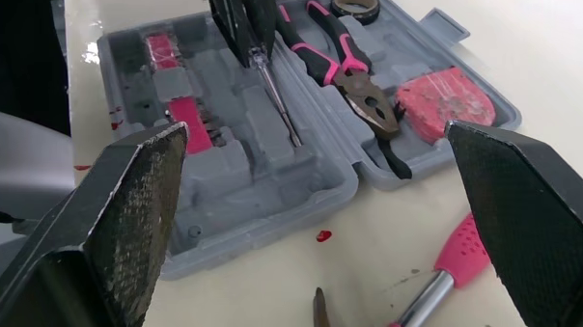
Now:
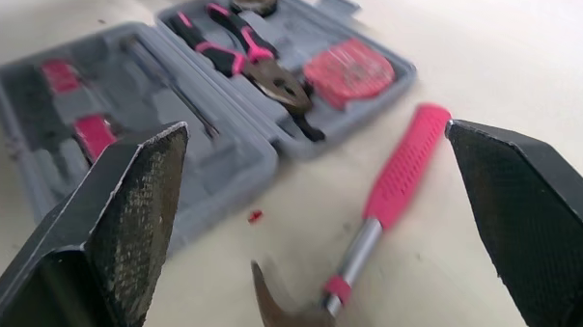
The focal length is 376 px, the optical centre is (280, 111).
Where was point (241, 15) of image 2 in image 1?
[341, 19]
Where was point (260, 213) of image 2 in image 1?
[329, 235]
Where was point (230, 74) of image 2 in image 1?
[321, 82]
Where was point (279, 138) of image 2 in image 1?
[362, 162]
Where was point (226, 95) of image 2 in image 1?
[315, 103]
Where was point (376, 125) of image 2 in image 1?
hidden
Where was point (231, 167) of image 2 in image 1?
[308, 180]
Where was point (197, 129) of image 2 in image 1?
[283, 135]
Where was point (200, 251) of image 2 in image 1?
[266, 259]
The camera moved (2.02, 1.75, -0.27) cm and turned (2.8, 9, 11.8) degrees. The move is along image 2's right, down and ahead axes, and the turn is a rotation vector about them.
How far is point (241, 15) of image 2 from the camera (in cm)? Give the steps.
Same point in image 1: (341, 19)
Lens distortion: small
Without the rotation = (341, 19) rotated by (-2.8, -9, -11.8) degrees = (264, 35)
Parallax in x = 264 − 241 = 23 px
Pixels from centre = 264 − 280 = -16 px
Depth = (focal length × move right − pixels from centre × move ahead) / parallax = (376 × 2.02 − (-16) × (-0.27)) / 23 = (759.52 − 4.32) / 23 = 755.2 / 23 = 32.8 cm
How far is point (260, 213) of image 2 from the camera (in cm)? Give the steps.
Same point in image 1: (329, 235)
Lens distortion: small
Without the rotation = (329, 235) rotated by (-2.8, -9, -11.8) degrees = (297, 247)
Parallax in x = 297 − 260 = 37 px
Pixels from centre = 297 − 280 = 17 px
Depth = (focal length × move right − pixels from centre × move ahead) / parallax = (376 × 2.02 − 17 × (-0.27)) / 37 = (759.52 − (-4.59)) / 37 = 764.11 / 37 = 20.7 cm
